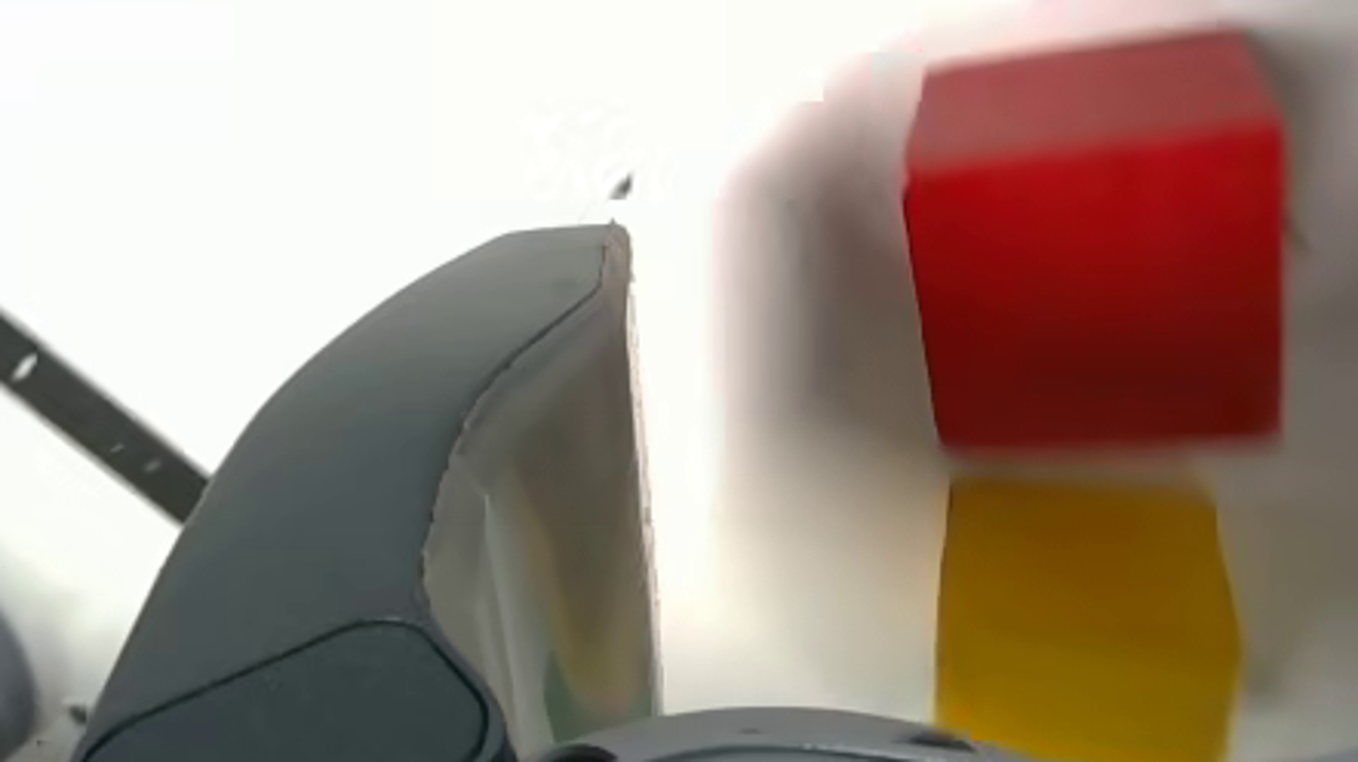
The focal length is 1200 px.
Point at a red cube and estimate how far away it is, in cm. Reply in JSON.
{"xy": [1095, 192], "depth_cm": 13.2}
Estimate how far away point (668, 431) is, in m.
0.215
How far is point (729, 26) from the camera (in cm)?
17.5
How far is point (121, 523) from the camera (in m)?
0.273
